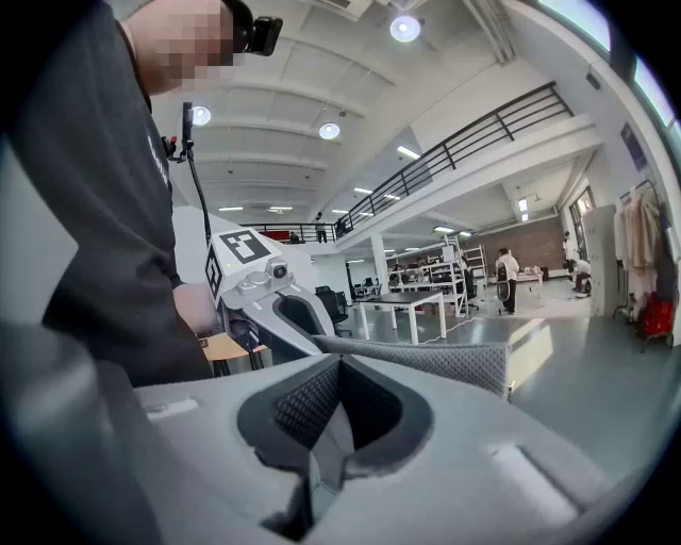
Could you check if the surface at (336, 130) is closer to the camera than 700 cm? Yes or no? Yes
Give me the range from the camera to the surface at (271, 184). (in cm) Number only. 636.2
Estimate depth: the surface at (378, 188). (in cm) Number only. 429.8
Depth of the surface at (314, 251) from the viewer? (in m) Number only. 6.074
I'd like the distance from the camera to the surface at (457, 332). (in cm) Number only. 217.3
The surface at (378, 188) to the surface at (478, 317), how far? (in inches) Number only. 160.5
